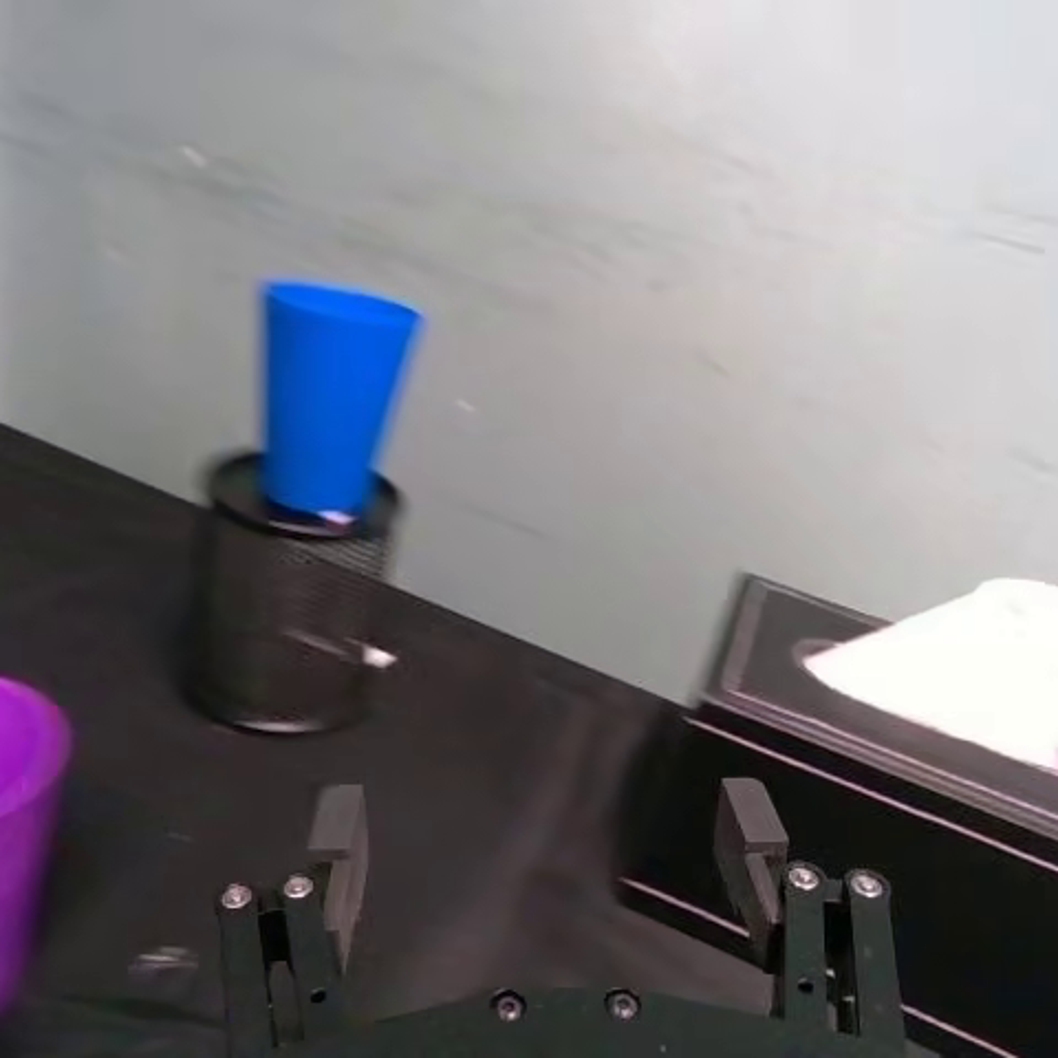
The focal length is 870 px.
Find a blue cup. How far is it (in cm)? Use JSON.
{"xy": [336, 342], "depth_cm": 31.4}
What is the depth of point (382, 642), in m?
0.454
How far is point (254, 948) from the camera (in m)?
0.130
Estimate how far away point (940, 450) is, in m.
0.613
